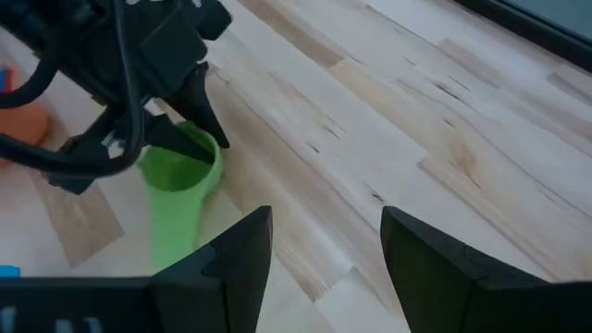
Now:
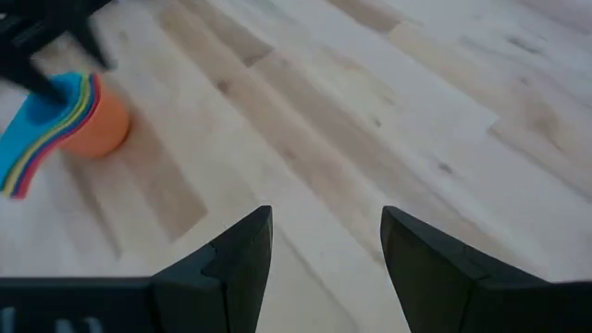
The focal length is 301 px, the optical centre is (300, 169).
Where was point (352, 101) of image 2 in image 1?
[293, 127]
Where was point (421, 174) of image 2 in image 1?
[354, 203]
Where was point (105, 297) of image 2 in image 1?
on the gripper
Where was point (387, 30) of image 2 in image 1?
[331, 64]
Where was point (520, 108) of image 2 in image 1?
[445, 146]
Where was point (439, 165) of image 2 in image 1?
[371, 193]
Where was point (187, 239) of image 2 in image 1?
[94, 264]
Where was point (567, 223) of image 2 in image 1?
hidden
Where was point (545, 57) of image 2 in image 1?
[465, 103]
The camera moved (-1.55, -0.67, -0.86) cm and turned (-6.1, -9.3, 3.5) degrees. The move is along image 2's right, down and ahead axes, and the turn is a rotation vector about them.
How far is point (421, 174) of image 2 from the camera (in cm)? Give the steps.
Match in image 1: (354, 203)
Lens distortion: small
Corrected for the turn = (354, 203) rotated by (6.1, 9.3, -3.5) degrees = (407, 167)
Parallax in x = 407 - 421 = -14 px
Pixels from centre = 407 - 300 = 107 px
Depth = (focal length × move right - pixels from centre × move ahead) / parallax = (301 × (-1.55) - 107 × (-0.86)) / (-14) = (-466.55 - (-92.02)) / (-14) = -374.53 / (-14) = 26.8 cm
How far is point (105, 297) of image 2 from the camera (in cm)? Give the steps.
Match in image 1: it moves with the camera, so can't triangulate
Estimated depth ≈ 3.5 cm
